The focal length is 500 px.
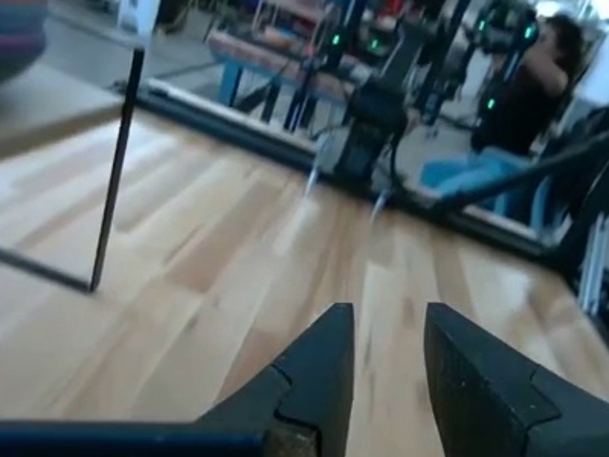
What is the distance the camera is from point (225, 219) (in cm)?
54.5

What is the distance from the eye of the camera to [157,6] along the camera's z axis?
459.5 cm

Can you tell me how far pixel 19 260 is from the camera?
0.382 metres

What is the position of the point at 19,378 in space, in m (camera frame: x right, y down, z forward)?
(-0.161, 0.085, 0.292)

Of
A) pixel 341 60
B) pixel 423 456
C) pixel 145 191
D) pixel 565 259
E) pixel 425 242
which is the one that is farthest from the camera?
pixel 341 60

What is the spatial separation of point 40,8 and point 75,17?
4.837m

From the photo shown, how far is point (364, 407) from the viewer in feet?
1.159

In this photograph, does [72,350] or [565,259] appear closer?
[72,350]

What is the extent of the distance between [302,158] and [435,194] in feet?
0.735

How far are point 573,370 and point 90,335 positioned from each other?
0.459m

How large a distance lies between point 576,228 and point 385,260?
363 mm

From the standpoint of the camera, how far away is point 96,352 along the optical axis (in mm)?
326

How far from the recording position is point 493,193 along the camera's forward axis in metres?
0.733

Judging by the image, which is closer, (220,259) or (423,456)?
(423,456)

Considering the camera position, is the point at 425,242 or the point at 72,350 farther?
the point at 425,242

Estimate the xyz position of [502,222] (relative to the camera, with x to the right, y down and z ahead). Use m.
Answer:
(0.345, -0.010, 0.830)

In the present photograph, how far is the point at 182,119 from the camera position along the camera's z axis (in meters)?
0.767

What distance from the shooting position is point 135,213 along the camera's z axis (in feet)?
1.631

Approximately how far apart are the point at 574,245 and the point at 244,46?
4.662 ft

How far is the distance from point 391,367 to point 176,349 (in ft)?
0.569

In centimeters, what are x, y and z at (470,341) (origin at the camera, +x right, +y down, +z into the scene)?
(2.8, 1.9, 8.2)

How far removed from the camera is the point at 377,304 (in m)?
0.487

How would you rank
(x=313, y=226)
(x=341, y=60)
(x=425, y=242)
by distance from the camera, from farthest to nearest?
(x=341, y=60), (x=425, y=242), (x=313, y=226)
